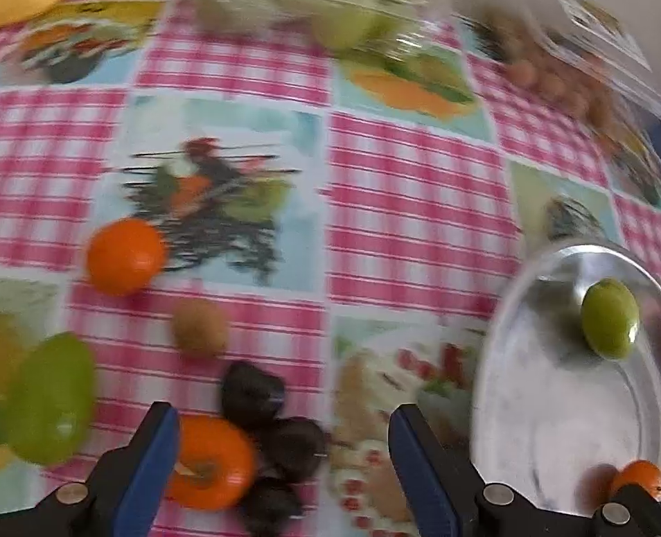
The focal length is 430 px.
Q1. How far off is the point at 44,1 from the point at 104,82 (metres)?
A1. About 0.121 m apart.

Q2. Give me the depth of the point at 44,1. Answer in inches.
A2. It's roughly 9.0 in from the lens.

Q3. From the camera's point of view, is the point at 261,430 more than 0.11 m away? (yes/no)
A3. Yes

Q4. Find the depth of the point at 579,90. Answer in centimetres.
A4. 33.2 cm or so.

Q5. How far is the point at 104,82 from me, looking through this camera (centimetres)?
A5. Somewhere near 22.3 cm.

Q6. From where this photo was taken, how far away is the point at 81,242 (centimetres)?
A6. Estimated at 18.3 cm.

